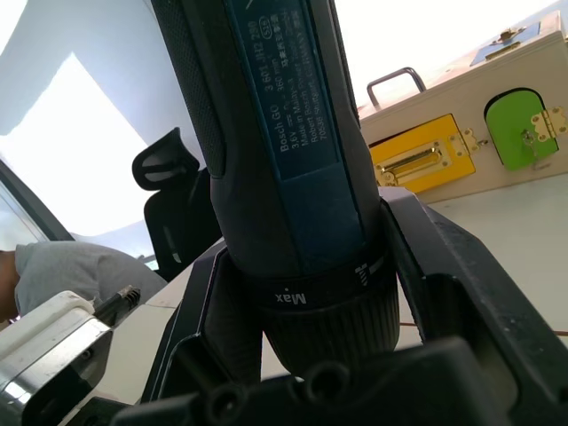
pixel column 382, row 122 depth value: 0.39 metres.
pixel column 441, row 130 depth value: 0.37 metres.
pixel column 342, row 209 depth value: 0.07 metres.
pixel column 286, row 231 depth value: 0.07 metres.
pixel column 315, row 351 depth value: 0.08 metres.
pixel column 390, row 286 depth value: 0.08 metres.
